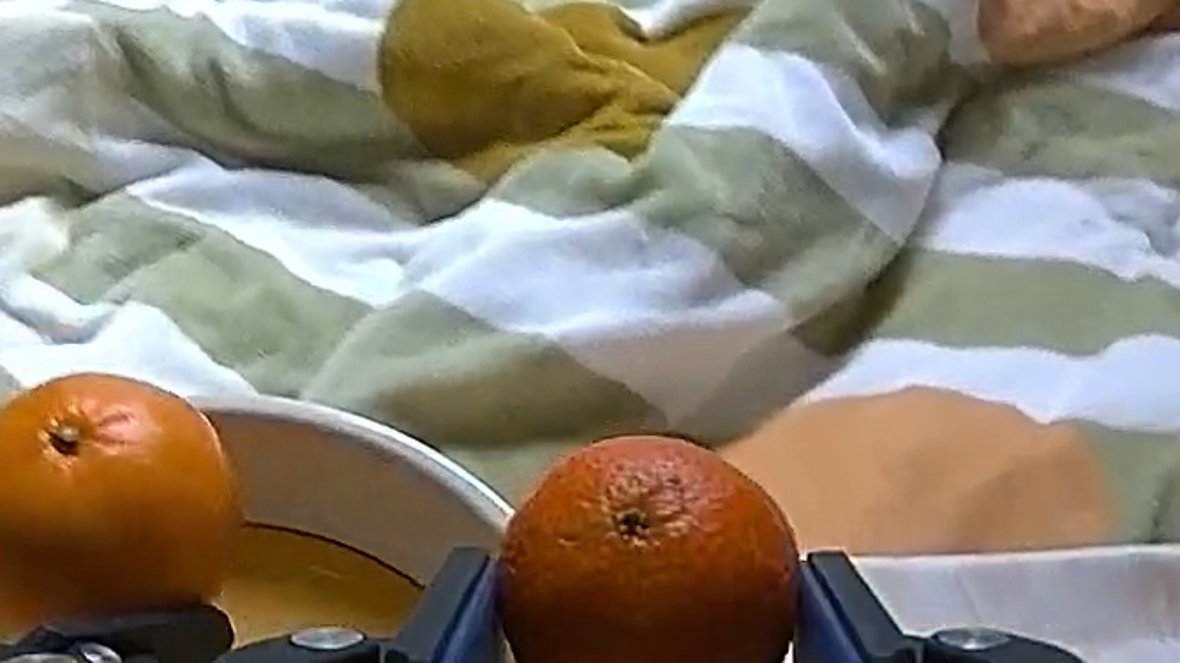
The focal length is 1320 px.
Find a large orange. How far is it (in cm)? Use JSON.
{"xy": [644, 558], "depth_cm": 13.0}
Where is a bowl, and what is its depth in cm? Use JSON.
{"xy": [360, 510], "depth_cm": 28.2}
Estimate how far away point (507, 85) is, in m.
0.634
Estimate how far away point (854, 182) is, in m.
0.579
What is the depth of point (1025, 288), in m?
0.581
